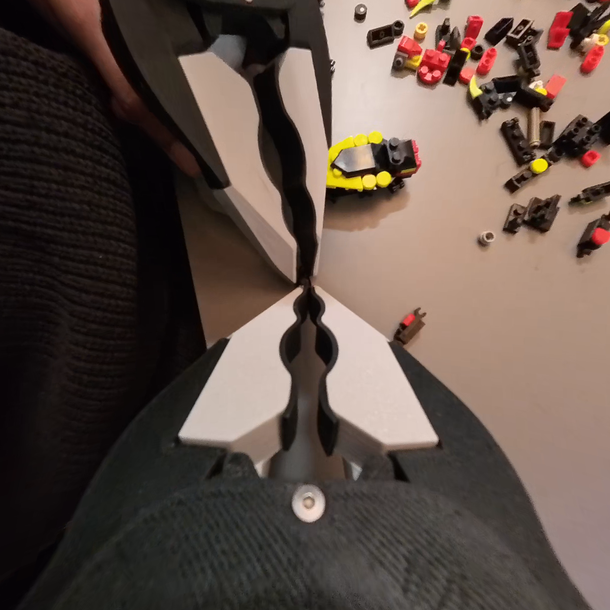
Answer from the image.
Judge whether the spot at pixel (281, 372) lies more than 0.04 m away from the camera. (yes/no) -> Yes.
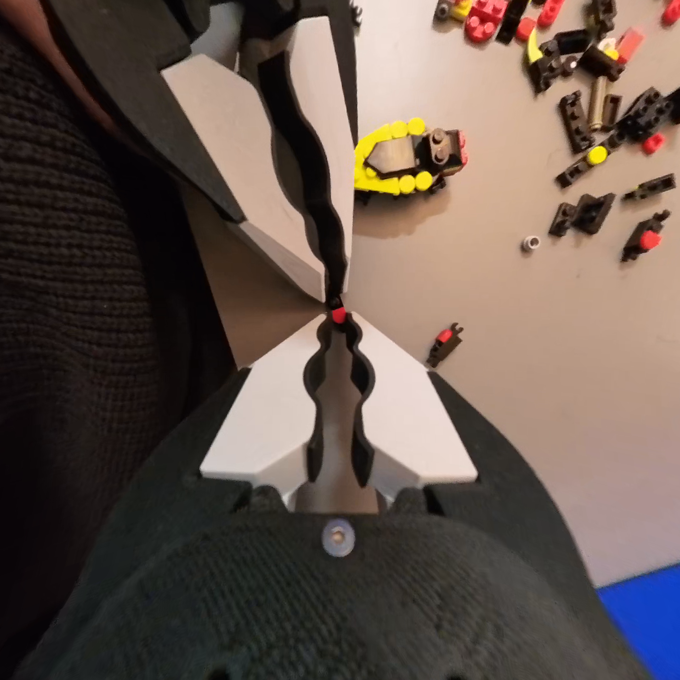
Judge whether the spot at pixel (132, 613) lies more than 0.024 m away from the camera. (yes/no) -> Yes.
